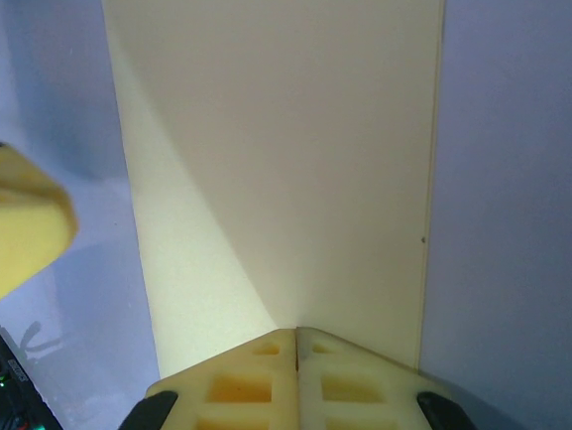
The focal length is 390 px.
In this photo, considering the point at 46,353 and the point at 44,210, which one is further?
the point at 46,353

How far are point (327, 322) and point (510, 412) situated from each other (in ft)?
0.123

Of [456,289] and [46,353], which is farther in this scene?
[46,353]

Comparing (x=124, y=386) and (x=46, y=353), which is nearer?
(x=124, y=386)

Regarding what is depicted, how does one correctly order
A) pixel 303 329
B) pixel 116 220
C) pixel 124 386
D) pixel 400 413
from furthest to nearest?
pixel 124 386
pixel 116 220
pixel 303 329
pixel 400 413

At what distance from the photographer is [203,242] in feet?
0.371

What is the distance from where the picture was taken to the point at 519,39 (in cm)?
5.0

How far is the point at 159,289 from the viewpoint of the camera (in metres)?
0.140

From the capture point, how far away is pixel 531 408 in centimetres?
6.1

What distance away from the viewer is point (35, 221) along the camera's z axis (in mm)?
102

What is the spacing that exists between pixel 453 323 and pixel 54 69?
169 mm

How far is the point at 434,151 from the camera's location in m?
0.061

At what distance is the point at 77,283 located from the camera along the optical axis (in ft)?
0.669

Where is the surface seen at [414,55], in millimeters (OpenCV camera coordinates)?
(20, -25, 60)

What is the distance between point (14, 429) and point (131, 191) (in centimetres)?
38.6

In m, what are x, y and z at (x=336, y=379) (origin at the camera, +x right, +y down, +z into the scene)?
(0.009, 0.031, 0.072)

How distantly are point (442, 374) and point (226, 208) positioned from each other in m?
0.062

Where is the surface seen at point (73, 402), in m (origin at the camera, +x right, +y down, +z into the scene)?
(-0.153, 0.136, 0.283)

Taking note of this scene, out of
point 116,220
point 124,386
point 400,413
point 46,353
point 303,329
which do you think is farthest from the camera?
point 46,353

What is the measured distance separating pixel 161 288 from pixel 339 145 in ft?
0.307

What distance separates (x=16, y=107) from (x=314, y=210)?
19.5 cm

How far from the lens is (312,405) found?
0.061 m

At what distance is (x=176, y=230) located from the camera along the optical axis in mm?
121
